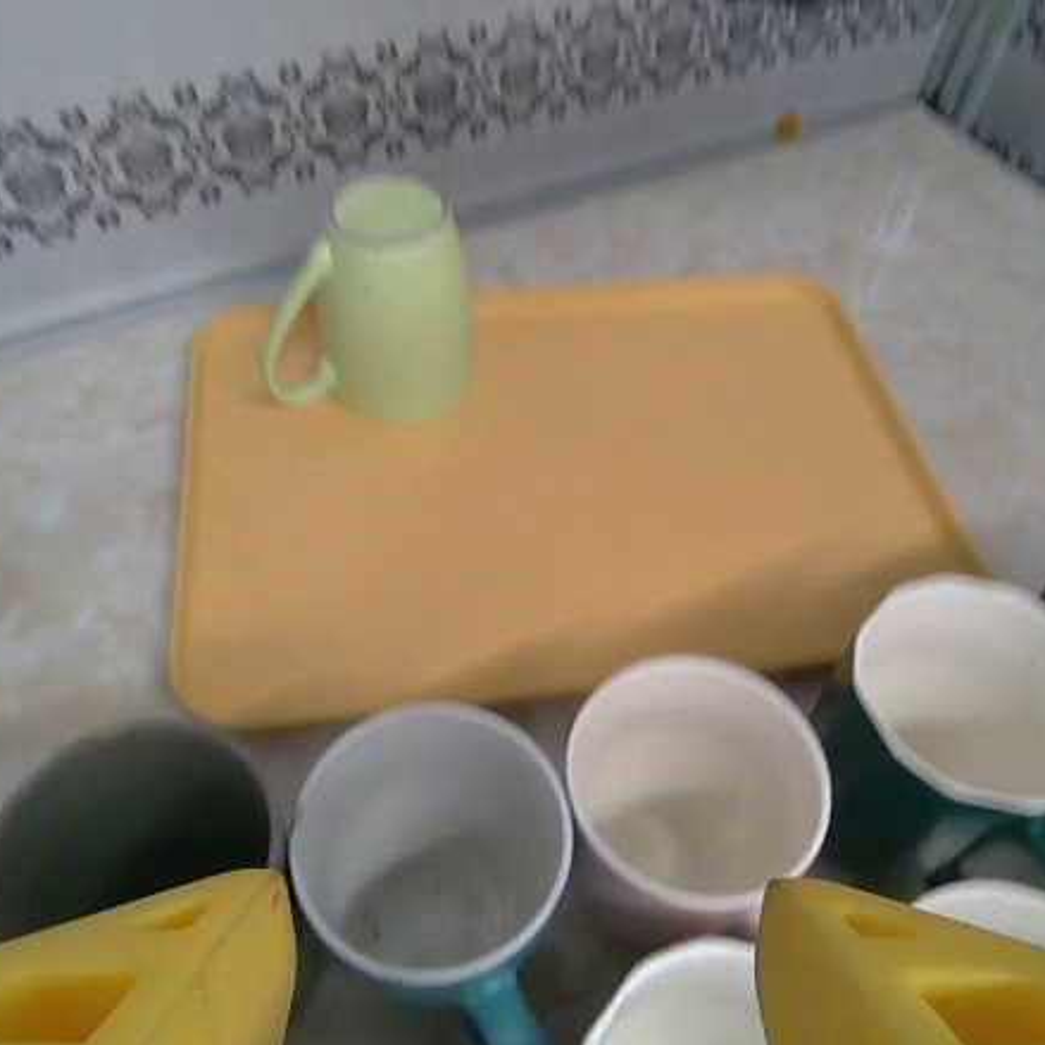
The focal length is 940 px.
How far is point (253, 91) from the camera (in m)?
0.52
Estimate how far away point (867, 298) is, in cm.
58.7
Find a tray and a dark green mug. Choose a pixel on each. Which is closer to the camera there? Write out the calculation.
Tray: at (674, 465), depth ≈ 49.4 cm
Dark green mug: at (967, 720), depth ≈ 34.4 cm
Compare the depths: 34.4 < 49.4
Closer to the camera: dark green mug
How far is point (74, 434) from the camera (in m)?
0.49
